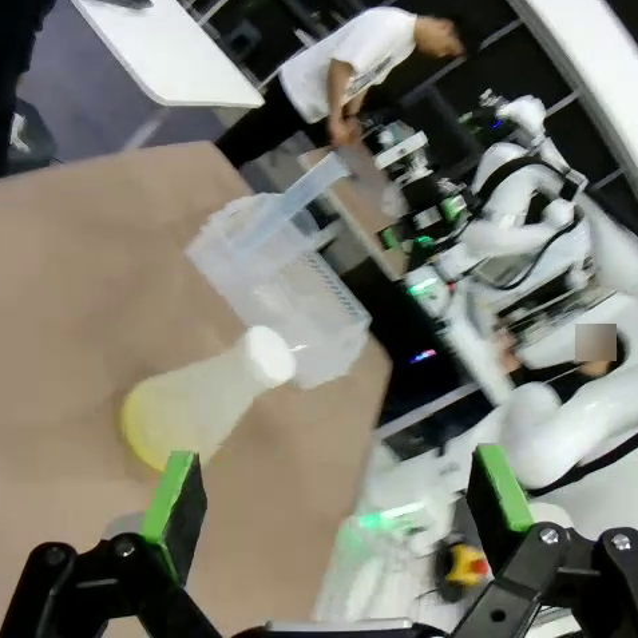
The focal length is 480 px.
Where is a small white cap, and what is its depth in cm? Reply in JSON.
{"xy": [274, 364], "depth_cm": 38.6}
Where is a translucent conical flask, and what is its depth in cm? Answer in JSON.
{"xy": [185, 409], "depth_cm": 40.4}
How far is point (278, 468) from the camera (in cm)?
56.6
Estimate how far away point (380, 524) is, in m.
0.874
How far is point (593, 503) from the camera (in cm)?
254.2
